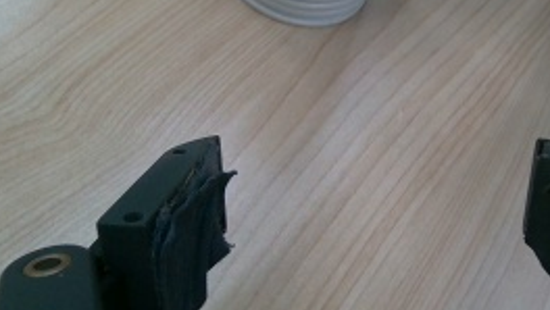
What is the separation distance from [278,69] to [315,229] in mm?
71

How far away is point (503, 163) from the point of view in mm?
188

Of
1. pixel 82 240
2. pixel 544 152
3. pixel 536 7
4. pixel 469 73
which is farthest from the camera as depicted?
pixel 536 7

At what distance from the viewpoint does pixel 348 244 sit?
164mm

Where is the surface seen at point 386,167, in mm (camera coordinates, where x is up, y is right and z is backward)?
(-5, 45, -180)

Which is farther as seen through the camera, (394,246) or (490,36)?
(490,36)

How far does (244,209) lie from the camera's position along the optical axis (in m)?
0.165

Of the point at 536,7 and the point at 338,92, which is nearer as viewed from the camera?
the point at 338,92

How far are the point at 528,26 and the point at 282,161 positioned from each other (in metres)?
0.159

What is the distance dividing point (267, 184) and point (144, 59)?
0.071 metres

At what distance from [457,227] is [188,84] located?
4.76 inches

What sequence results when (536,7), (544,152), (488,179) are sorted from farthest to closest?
(536,7), (488,179), (544,152)

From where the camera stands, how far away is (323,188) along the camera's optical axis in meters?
0.172

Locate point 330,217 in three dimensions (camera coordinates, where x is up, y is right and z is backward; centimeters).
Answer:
(-2.3, 2.1, -16.8)

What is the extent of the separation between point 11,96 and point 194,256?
0.126 m

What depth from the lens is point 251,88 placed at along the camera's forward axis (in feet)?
0.616

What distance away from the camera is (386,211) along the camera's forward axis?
0.171 meters

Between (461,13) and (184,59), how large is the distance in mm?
141

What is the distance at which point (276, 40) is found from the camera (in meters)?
0.200

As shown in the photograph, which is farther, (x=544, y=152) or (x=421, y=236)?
(x=421, y=236)

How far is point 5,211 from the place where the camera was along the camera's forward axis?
0.156 metres

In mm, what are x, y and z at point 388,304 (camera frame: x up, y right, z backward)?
(-53, 40, -156)

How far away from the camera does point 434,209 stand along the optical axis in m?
0.174
